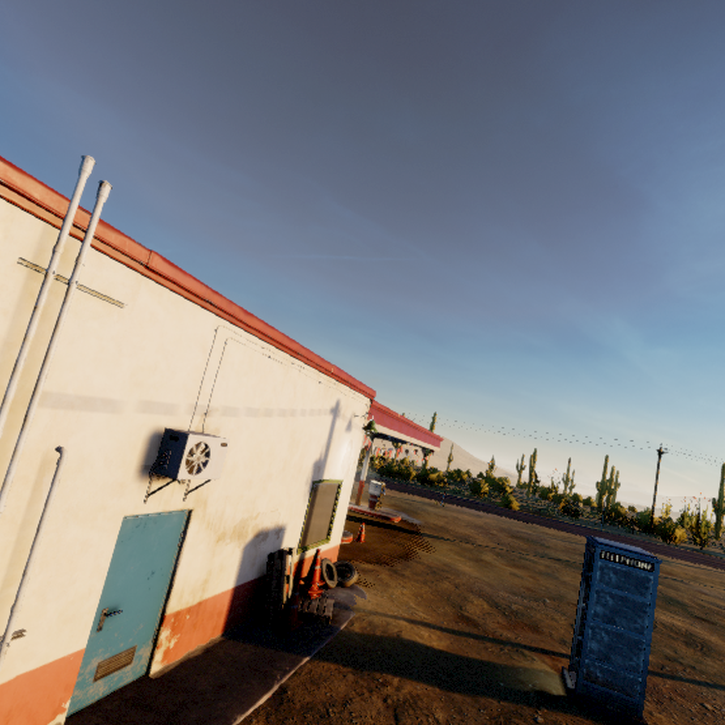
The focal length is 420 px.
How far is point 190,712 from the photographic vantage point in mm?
4783

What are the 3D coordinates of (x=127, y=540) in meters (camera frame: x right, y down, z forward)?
(-2.75, 2.10, 4.79)

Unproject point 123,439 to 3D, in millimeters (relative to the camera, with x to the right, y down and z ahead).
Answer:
(-2607, 859, 4519)

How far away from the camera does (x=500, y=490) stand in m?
54.1

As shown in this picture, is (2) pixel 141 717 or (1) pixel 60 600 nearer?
(1) pixel 60 600

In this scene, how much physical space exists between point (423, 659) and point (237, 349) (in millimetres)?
6390

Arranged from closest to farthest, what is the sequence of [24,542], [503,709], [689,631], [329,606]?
[24,542] → [503,709] → [329,606] → [689,631]

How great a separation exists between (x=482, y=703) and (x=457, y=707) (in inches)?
19.6

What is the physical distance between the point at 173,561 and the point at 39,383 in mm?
3184

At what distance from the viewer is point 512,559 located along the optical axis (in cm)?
1748

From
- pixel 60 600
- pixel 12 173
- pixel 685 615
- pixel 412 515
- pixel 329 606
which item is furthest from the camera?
pixel 412 515

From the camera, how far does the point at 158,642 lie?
534cm

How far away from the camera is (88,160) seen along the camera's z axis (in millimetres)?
3745

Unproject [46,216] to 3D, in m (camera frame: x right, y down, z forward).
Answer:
(-2.63, -1.20, 3.55)

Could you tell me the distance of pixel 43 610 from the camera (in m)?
3.90

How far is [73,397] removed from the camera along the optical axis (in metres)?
3.97

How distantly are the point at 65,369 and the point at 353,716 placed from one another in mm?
5549

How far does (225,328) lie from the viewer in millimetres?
5829

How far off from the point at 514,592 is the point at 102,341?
13.6m

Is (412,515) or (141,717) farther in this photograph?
(412,515)

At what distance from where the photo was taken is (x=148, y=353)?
4.70 metres

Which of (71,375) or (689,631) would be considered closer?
(71,375)

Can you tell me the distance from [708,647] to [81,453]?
15697 mm
